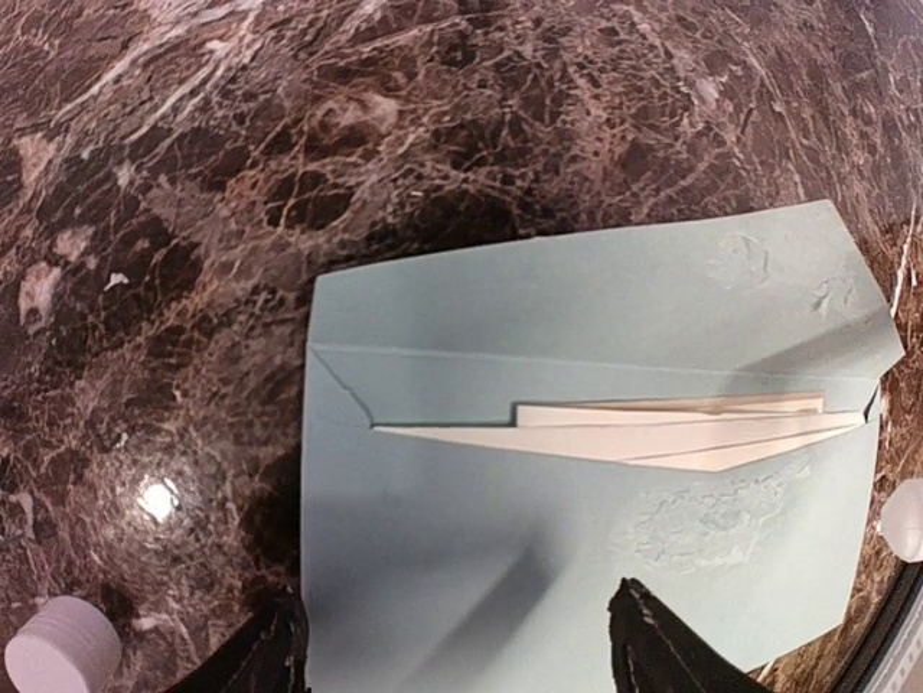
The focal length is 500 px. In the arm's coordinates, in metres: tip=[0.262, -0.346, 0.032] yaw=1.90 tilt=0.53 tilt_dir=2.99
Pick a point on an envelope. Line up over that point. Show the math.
Envelope: at (463, 566)
Spot straight below the gripper: (442, 582)
Error right in the picture ≈ 0.005 m
Error up in the picture ≈ 0.003 m
Picture right, in the arm's axes = (cos(yaw), sin(yaw)) = (cos(1.90), sin(1.90)) = (-0.323, 0.946)
Picture up, in the arm's axes = (-sin(yaw), cos(yaw)) = (-0.946, -0.323)
Move = error right × picture right + error up × picture up = 0.005 × (-0.323, 0.946) + 0.003 × (-0.946, -0.323) = (-0.004, 0.004) m
New position = tip + move = (0.262, -0.346) + (-0.004, 0.004) = (0.258, -0.342) m
Length of the move = √((-0.004)² + 0.004²) = 0.006 m
Lined up before moving (within 0.02 m)? 0.006 < 0.02, so yes
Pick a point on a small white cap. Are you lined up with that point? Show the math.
Small white cap: at (65, 650)
Spot straight below the gripper: (442, 582)
Error right in the picture ≈ -0.087 m
Error up in the picture ≈ -0.010 m
Picture right, in the arm's axes = (cos(yaw), sin(yaw)) = (cos(1.90), sin(1.90)) = (-0.323, 0.946)
Picture up, in the arm's axes = (-sin(yaw), cos(yaw)) = (-0.946, -0.323)
Move = error right × picture right + error up × picture up = -0.087 × (-0.323, 0.946) + (-0.010) × (-0.946, -0.323) = (0.038, -0.079) m
New position = tip + move = (0.262, -0.346) + (0.038, -0.079) = (0.300, -0.425) m
Length of the move = √(0.038² + (-0.079)²) = 0.088 m
Lined up (within 0.02 m)? 0.088 ≥ 0.02, so no
